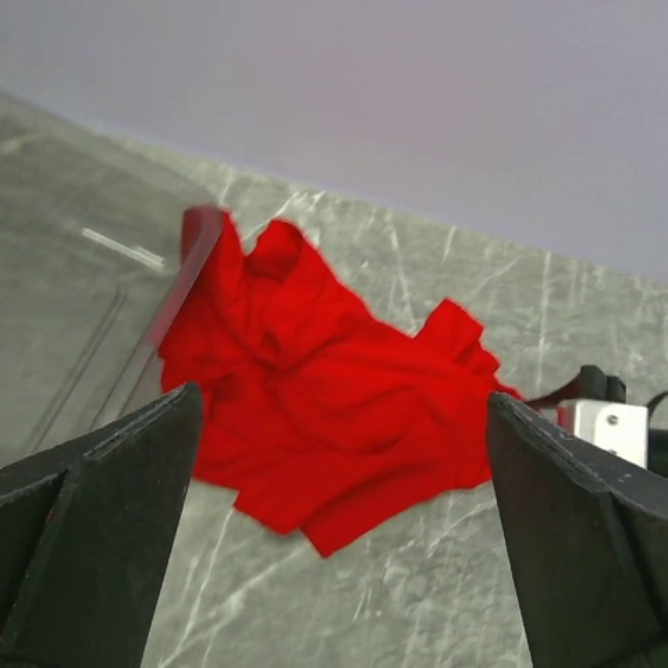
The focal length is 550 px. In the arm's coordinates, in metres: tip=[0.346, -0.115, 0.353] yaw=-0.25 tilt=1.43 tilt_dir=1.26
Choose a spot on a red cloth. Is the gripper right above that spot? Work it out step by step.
Red cloth: at (343, 418)
Going straight down, the gripper lands at: (186, 566)
Error right in the image ≈ 0.111 m
Error up in the image ≈ 0.127 m
Image right, in the arm's axes = (cos(yaw), sin(yaw)) = (cos(-0.25), sin(-0.25)) = (0.969, -0.247)
Image up, in the arm's axes = (-sin(yaw), cos(yaw)) = (0.247, 0.969)
Move = error right × image right + error up × image up = 0.111 × (0.969, -0.247) + 0.127 × (0.247, 0.969) = (0.139, 0.096) m
Goal = tip + move = (0.346, -0.115) + (0.139, 0.096) = (0.485, -0.019) m
Length of the move = √(0.139² + 0.096²) = 0.169 m
Lined up (within 0.02 m)? 0.169 ≥ 0.02, so no
